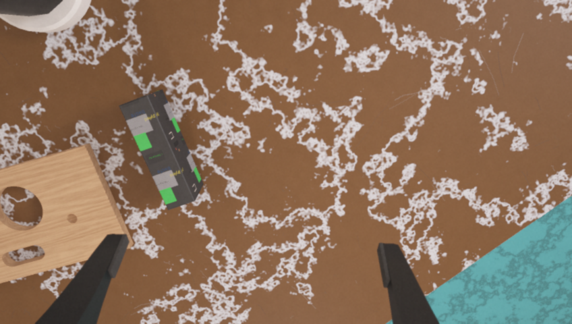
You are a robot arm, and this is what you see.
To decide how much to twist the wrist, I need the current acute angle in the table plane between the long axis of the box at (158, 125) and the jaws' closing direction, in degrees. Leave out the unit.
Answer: 69
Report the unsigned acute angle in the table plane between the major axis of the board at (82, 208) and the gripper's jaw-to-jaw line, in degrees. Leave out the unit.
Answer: 17
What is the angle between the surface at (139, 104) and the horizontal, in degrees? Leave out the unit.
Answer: 0
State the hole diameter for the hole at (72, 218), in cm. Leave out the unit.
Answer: 1
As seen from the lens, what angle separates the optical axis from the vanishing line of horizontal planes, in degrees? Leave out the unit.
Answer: 73
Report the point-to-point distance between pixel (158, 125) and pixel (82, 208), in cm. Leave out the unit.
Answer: 14
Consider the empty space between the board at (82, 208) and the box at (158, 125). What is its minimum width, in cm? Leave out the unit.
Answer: 6
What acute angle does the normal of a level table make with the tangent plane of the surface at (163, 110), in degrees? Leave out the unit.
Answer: 0
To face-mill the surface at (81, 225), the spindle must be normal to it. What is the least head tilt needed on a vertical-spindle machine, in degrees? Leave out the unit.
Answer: 0
